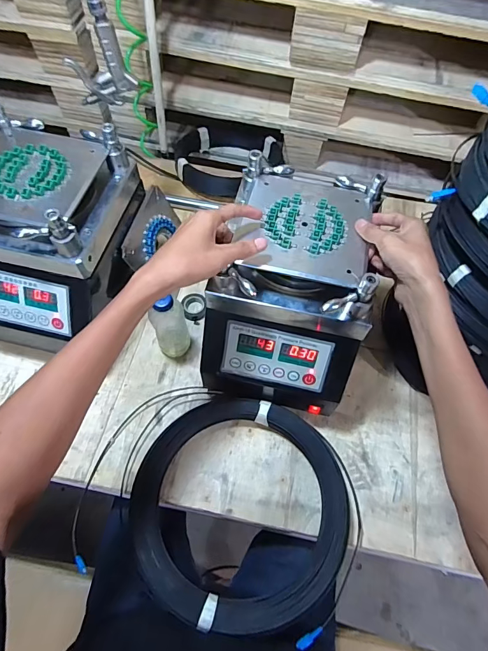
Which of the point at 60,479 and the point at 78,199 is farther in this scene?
the point at 60,479

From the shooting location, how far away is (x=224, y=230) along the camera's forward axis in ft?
1.590

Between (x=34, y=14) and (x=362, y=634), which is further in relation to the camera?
(x=34, y=14)

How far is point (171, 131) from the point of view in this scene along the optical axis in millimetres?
1056

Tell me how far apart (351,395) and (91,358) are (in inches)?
18.86

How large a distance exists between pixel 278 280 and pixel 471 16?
0.649 meters

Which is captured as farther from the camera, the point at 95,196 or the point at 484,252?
the point at 95,196

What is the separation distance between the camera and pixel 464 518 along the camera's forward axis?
1.161 feet

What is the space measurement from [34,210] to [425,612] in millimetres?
1450

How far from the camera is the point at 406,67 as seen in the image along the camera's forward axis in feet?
2.641

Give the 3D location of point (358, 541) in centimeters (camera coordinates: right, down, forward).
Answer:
(17.2, 32.4, 57.2)

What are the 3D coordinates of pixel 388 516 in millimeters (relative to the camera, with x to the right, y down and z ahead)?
(228, 299, 596)

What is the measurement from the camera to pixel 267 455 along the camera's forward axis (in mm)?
633

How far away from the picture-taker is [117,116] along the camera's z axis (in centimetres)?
101.7

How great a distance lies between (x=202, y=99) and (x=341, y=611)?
1.540 m

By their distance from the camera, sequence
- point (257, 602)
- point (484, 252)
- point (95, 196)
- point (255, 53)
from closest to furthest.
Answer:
point (484, 252) → point (257, 602) → point (95, 196) → point (255, 53)

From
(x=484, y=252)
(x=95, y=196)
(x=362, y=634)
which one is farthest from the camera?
(x=362, y=634)

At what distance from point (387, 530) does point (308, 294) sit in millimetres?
392

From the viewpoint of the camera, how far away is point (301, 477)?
618 mm

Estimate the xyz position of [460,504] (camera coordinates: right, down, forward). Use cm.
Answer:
(20.4, 16.8, 35.6)

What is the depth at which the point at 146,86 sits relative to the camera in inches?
35.05

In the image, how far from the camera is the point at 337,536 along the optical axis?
0.532 metres

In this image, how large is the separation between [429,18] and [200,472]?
899 millimetres
